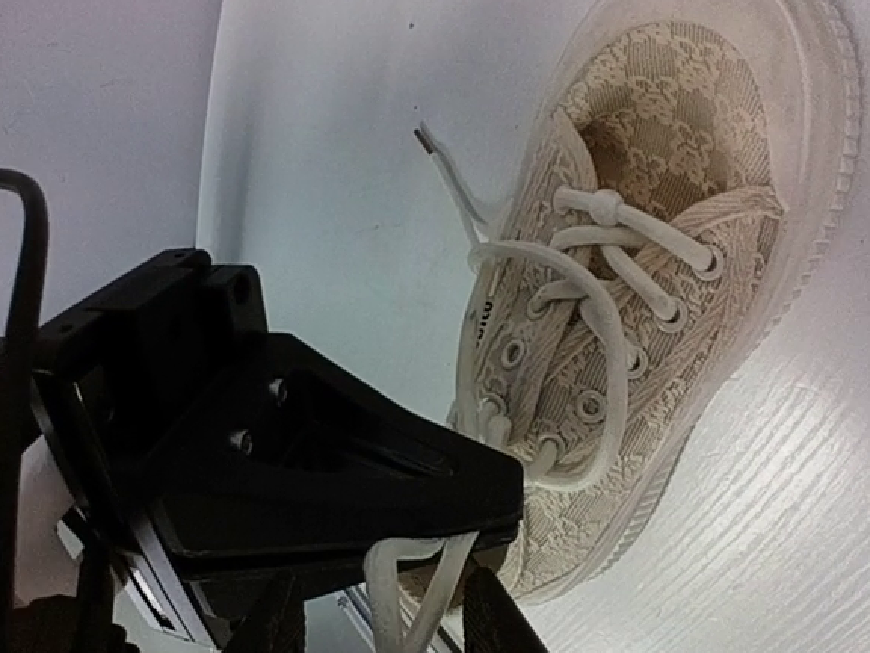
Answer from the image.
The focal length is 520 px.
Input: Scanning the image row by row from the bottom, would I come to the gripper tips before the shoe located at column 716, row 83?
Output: Yes.
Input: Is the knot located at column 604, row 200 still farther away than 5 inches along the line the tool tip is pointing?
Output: No.
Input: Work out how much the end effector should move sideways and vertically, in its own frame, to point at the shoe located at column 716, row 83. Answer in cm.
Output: Move the gripper 7.9 centimeters right and 9.6 centimeters up.
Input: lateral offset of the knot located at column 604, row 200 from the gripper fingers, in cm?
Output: Something like 5.4 centimeters right.
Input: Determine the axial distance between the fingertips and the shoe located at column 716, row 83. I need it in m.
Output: About 0.054 meters, forward only.
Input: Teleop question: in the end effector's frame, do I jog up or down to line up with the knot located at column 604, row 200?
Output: In the gripper frame, pointing straight at the knot located at column 604, row 200 requires the gripper to move up.
